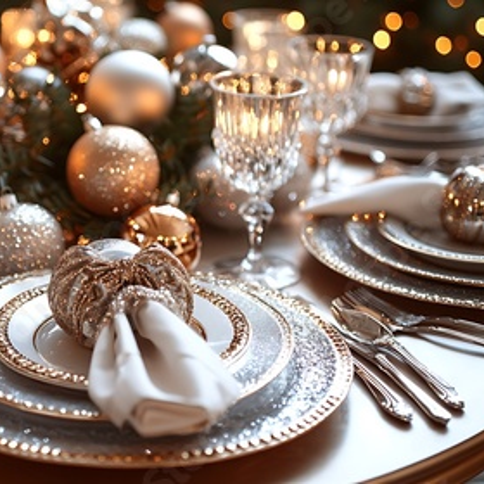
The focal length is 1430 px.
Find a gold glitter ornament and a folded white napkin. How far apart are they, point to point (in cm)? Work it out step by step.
Gold glitter ornament: pixel (108, 280), depth ~ 105.6 cm
Folded white napkin: pixel (158, 374), depth ~ 98.8 cm
Offset in the image plane ~ 7.1 cm
Depth offset = 105.6 - 98.8 = 6.8 cm
Total distance = sqrt(offset in the image plane**2 + depth offset**2) = sqrt(7.1**2 + 6.8**2) = 9.8 cm
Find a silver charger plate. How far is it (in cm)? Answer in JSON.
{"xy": [108, 441], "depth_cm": 96.5}
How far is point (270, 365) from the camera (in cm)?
103.5
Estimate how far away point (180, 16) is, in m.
1.832
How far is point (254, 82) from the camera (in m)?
1.305
